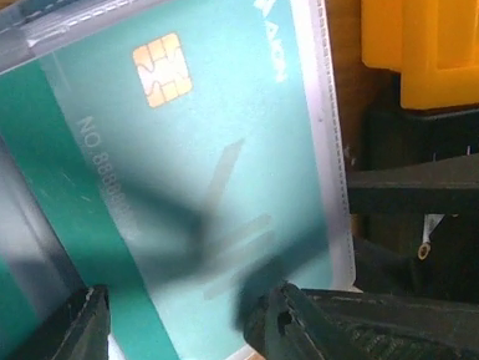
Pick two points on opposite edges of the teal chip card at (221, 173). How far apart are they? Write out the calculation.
Actual span ~ 5.6 cm
Edges: (62, 245), (312, 133)
Apparent span = sqrt((312 - 62)**2 + (245 - 133)**2) = 274 px
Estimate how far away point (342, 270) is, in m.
0.127
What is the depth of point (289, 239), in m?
0.113
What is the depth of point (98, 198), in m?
0.085
